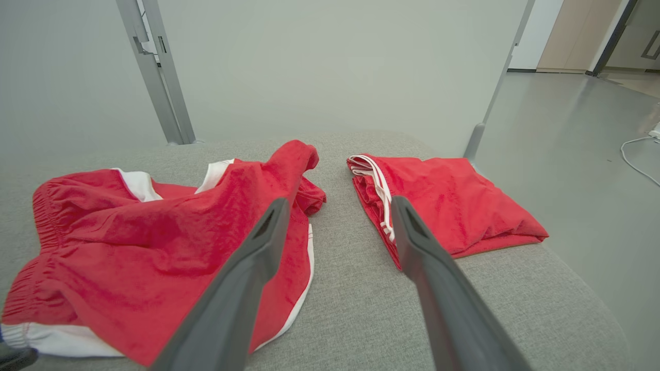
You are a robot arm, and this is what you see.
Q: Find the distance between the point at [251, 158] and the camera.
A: 39.2 centimeters
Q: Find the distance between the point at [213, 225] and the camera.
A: 20.8 centimeters
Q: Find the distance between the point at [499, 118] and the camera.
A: 188.8 centimeters
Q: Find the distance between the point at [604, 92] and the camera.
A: 259.2 centimeters
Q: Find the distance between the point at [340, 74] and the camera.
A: 71.3 centimeters
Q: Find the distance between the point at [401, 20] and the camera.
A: 67.4 centimeters
